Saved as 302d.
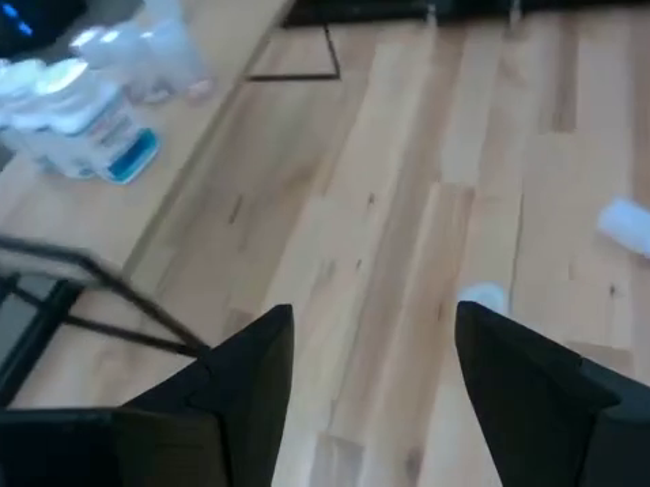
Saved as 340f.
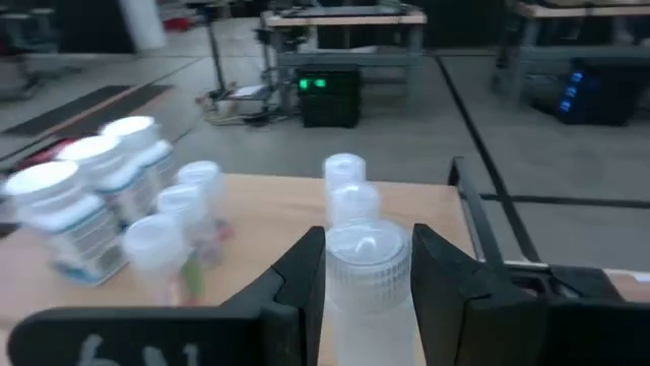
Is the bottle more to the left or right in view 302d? Left
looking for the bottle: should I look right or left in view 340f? Left
